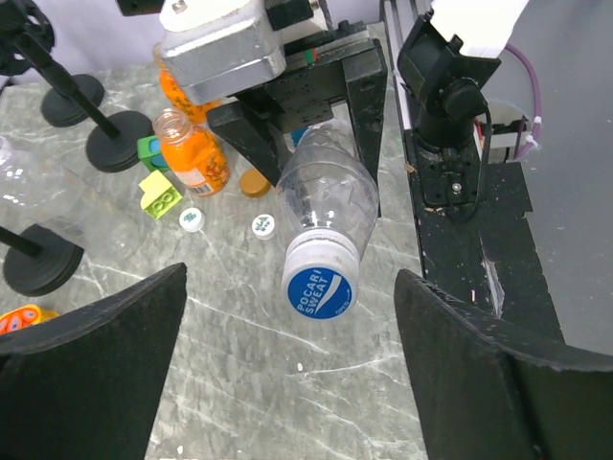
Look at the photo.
Imagine walking toward the camera from a point far beyond both objects along its line of sight. Which would you reach first, the brown disc at 254,183 or the blue cap at 318,288? Answer: The brown disc.
Would an on-camera flash light the small orange bottle at 192,158 less strongly than the blue cap at 318,288? Answer: Yes.
Moving the small orange bottle at 192,158 only sideways to close the gap with the blue cap at 318,288, does it go right or left? Answer: Right.
If the small orange bottle at 192,158 is going to bump into the blue cap at 318,288 by moving sideways, it has to move which way in the picture, left or right? Answer: Right.
